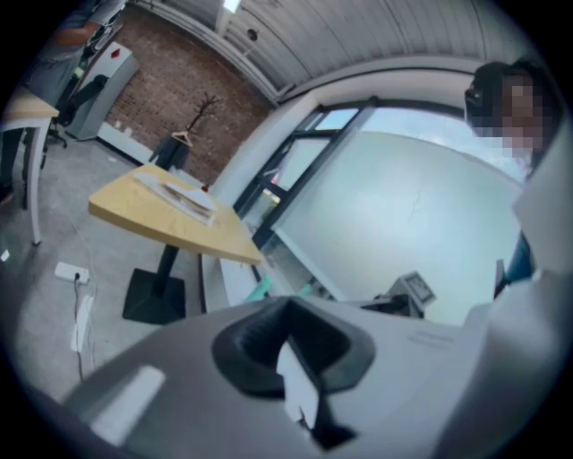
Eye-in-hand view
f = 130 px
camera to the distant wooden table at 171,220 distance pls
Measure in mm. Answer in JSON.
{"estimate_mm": 349}

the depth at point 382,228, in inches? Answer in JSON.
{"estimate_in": 27.7}

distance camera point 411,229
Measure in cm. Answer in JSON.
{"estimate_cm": 59.2}

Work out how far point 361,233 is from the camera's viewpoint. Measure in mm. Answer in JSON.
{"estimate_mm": 779}

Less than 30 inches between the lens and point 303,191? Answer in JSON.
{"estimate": false}

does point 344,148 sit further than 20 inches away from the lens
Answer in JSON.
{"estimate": true}

